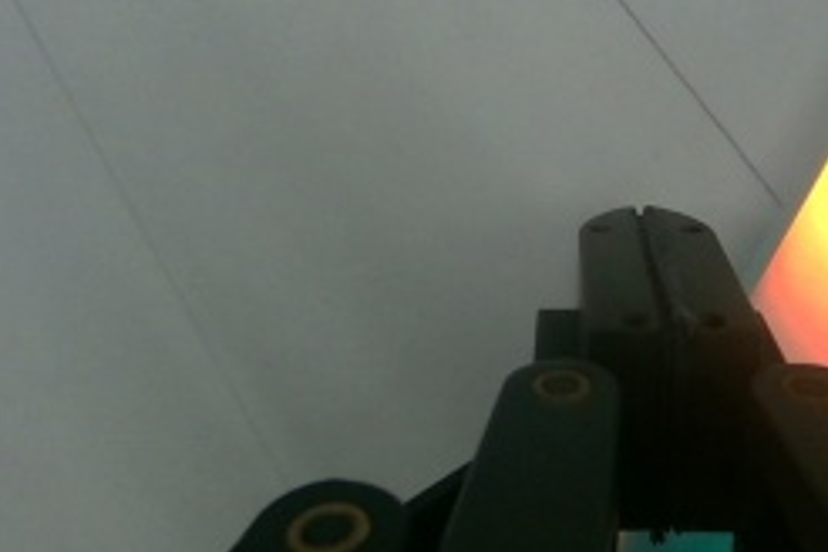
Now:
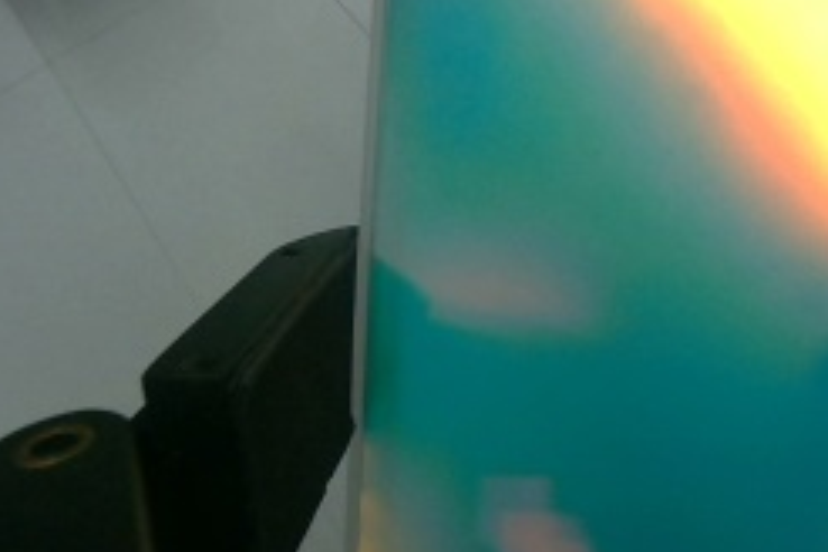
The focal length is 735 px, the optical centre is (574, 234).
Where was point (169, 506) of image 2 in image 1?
on the gripper
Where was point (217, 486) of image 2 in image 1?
on the gripper
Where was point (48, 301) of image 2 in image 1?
out of view
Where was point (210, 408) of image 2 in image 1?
on the gripper
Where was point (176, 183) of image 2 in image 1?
[105, 12]
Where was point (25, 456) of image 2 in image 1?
on the gripper
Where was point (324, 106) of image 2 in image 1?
out of view
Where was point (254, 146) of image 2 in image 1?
out of view
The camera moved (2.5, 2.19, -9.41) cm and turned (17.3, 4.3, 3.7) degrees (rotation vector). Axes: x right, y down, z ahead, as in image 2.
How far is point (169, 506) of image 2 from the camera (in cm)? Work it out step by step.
Match in image 1: it moves with the camera, so can't triangulate
Depth by eye ≈ 6.2 cm
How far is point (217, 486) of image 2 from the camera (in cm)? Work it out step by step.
Match in image 1: it moves with the camera, so can't triangulate
Depth by eye ≈ 6.2 cm
